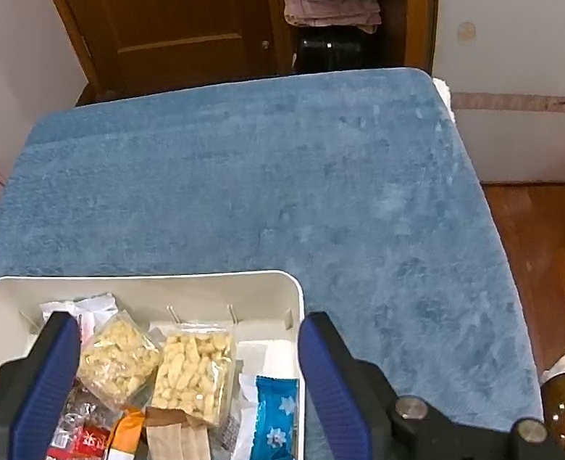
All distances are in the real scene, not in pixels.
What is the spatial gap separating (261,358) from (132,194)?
285 mm

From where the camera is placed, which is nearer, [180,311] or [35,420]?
[35,420]

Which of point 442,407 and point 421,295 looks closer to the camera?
point 442,407

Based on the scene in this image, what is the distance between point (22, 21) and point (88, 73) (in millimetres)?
503

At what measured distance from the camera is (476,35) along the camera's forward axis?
0.94 meters

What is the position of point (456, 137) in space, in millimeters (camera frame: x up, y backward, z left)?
(120, -569, -244)

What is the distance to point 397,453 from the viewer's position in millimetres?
76

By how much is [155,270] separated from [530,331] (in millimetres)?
1072

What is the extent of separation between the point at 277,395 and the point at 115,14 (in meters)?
1.71

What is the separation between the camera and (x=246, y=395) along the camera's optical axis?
341 millimetres

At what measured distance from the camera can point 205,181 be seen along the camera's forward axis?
1.840 feet

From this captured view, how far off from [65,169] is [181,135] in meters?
0.18

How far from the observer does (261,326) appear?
1.422 ft

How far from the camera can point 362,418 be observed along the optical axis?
8.2 centimetres

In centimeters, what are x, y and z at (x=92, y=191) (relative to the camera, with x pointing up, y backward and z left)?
(5.1, -56.7, 25.9)

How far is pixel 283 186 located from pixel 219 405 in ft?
0.95

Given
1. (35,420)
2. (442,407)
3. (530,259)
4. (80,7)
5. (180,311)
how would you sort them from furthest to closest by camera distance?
(80,7), (530,259), (180,311), (442,407), (35,420)

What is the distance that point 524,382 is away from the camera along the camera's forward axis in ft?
1.24

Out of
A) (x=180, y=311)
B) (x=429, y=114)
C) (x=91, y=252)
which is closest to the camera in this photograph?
(x=180, y=311)

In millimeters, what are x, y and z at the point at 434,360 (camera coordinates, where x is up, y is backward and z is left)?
(-126, -403, -152)

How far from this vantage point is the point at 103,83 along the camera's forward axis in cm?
182.6

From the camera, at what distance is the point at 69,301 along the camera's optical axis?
413mm

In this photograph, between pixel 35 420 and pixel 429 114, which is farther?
pixel 429 114
